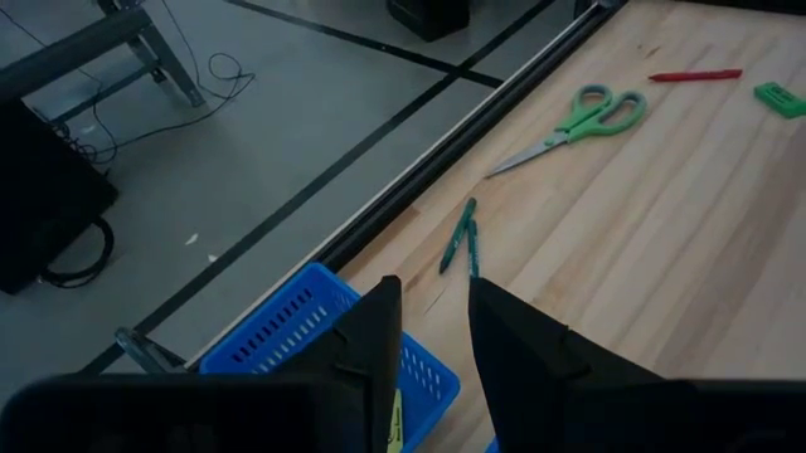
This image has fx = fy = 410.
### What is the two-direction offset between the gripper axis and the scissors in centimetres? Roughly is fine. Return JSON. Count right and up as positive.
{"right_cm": 18, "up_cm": 1}

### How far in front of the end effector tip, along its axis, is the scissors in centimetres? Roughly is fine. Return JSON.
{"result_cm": 35}

